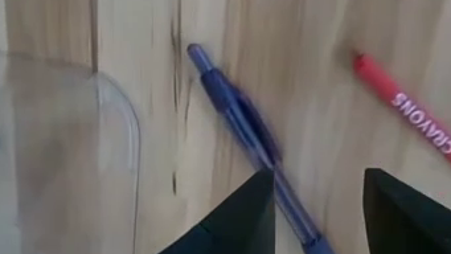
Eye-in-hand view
wrist-cam end effector alignment to the blue pen (m; positive means right and up)	(-0.01, -0.05)
claw tip to the red crayon distance (m)	0.08
the blue pen distance from lens (m)	0.19
